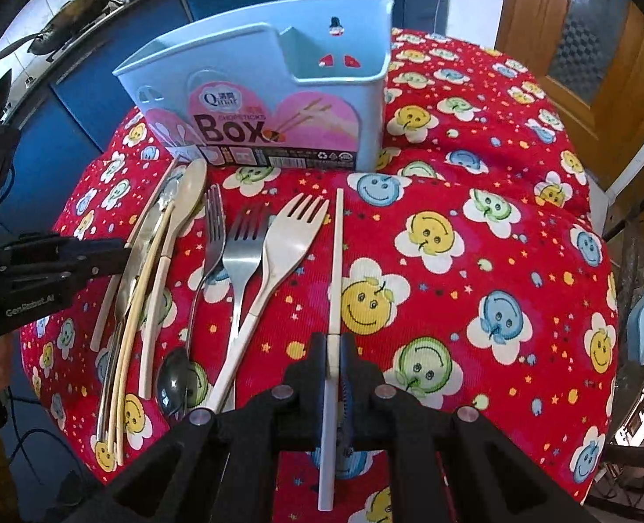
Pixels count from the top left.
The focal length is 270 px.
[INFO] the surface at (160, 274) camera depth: 145 mm
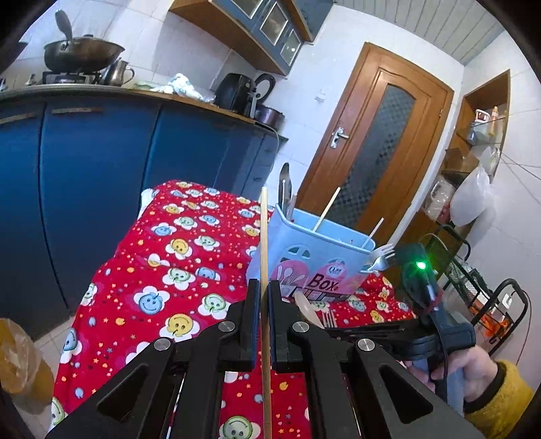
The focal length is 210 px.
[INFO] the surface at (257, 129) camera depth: 1127 mm
